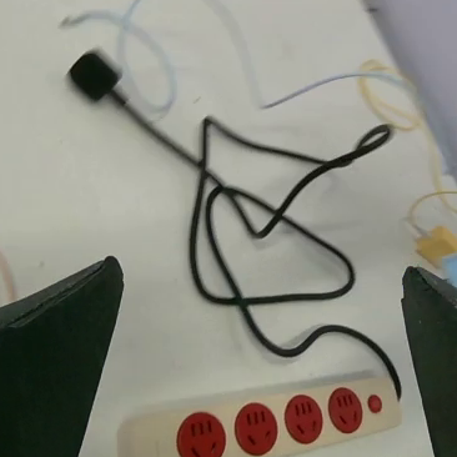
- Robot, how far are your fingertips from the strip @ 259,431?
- About 0.255 m.
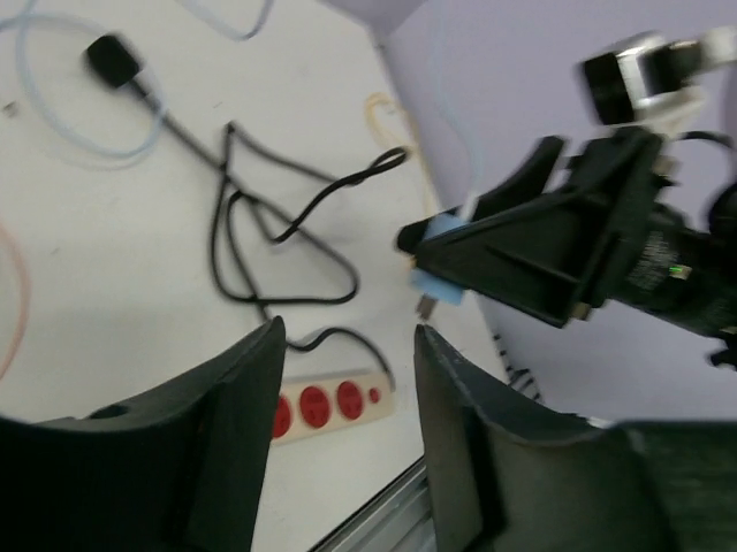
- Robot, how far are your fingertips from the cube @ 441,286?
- About 0.090 m.
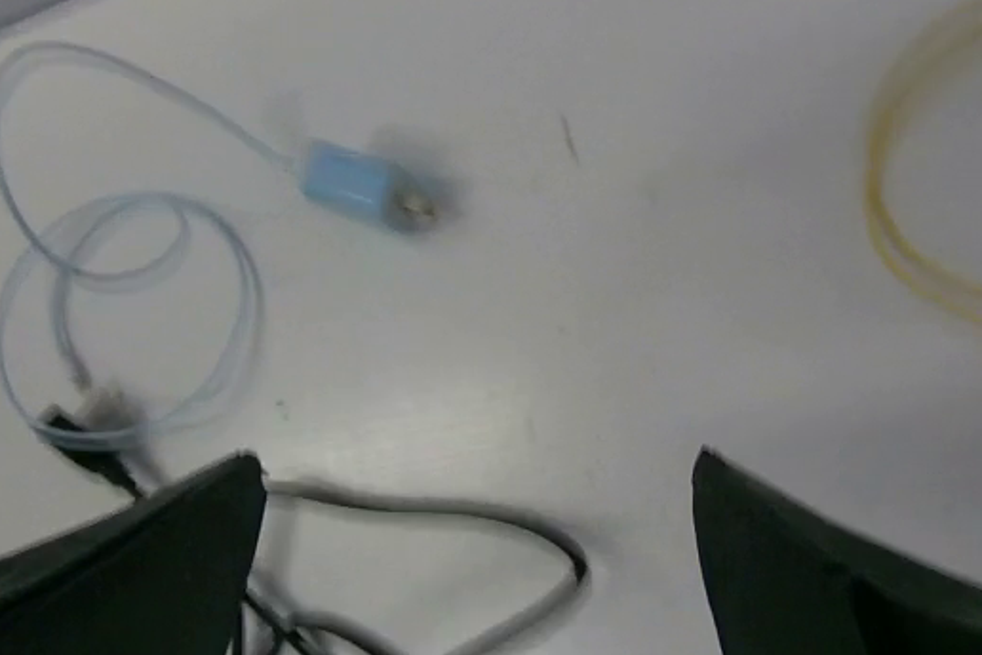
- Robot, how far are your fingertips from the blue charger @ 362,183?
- About 0.214 m.
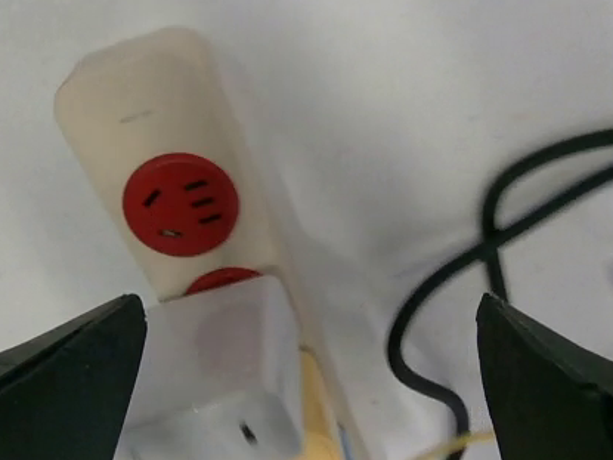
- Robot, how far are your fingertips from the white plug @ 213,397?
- About 0.036 m.
